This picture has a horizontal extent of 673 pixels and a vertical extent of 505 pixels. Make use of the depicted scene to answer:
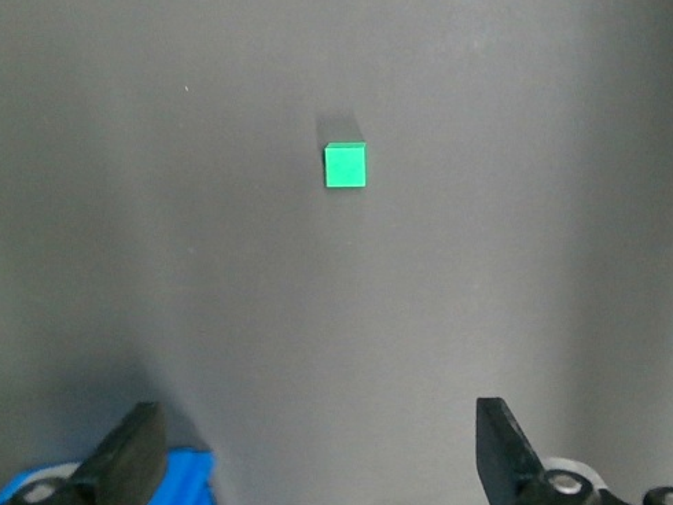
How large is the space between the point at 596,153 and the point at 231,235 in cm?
35.8

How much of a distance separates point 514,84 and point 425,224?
15.2 centimetres

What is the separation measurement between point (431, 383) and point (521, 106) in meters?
0.30

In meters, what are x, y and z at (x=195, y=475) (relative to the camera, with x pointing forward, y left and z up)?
(0.587, 0.152, -0.241)

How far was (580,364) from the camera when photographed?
55.3 centimetres

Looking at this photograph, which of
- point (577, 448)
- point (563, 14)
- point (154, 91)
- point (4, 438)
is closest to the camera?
point (563, 14)

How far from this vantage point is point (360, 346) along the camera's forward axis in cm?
56.8

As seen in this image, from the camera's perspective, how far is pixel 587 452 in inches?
23.22

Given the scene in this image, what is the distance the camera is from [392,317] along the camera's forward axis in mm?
553

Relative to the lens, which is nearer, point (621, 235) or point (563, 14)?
point (563, 14)

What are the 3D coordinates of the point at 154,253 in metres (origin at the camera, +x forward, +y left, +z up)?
(0.551, 0.185, 0.000)

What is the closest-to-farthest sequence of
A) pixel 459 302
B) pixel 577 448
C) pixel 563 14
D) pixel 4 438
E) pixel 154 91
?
pixel 563 14 → pixel 154 91 → pixel 459 302 → pixel 577 448 → pixel 4 438

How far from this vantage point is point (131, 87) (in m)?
0.49

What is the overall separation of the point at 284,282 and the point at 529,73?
306mm

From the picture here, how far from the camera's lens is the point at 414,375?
1.885ft

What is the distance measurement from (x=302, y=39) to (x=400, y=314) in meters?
0.28

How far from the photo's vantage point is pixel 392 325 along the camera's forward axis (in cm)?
55.6

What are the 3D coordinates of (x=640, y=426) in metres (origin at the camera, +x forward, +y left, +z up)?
(0.572, -0.333, -0.190)

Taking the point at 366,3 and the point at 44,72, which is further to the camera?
the point at 44,72

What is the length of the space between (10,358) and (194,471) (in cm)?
24.3

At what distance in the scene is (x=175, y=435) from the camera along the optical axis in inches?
24.71

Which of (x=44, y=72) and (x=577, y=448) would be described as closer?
(x=44, y=72)

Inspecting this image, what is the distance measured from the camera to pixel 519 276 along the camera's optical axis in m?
0.53
